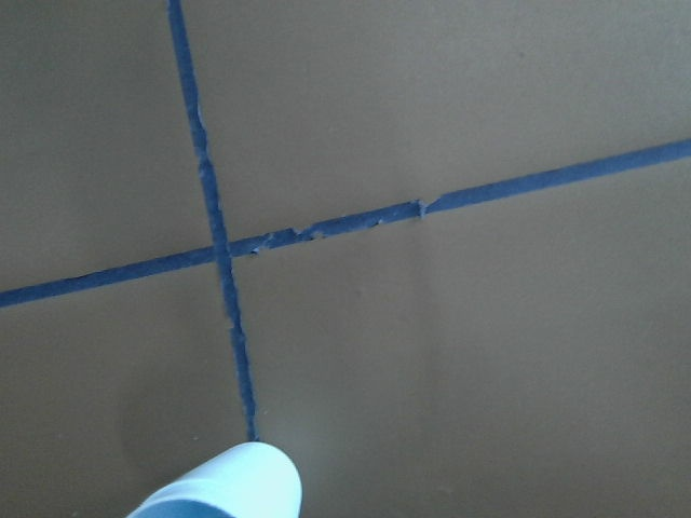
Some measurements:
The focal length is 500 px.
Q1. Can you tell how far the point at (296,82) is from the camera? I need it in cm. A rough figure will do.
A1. 31 cm

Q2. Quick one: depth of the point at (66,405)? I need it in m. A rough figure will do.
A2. 0.32 m

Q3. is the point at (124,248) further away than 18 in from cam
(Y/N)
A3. N

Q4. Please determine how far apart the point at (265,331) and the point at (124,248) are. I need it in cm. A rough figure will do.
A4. 11 cm

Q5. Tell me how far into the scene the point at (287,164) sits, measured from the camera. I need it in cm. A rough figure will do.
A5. 31 cm

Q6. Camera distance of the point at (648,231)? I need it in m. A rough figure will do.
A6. 0.29 m

